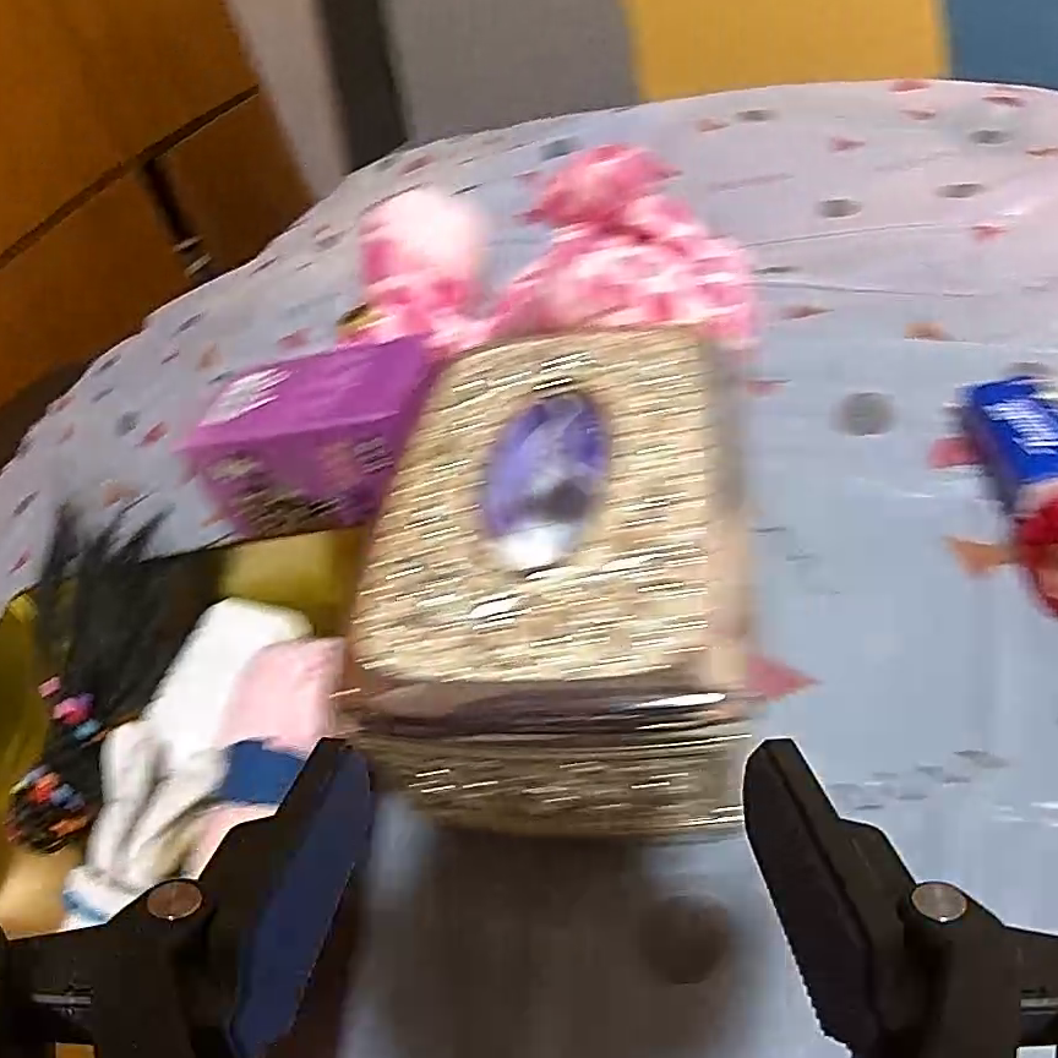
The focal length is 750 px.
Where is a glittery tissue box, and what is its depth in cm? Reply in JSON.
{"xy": [560, 588], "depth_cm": 19.7}
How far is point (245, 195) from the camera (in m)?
1.282
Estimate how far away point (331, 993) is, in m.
0.229
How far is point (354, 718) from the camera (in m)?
0.197
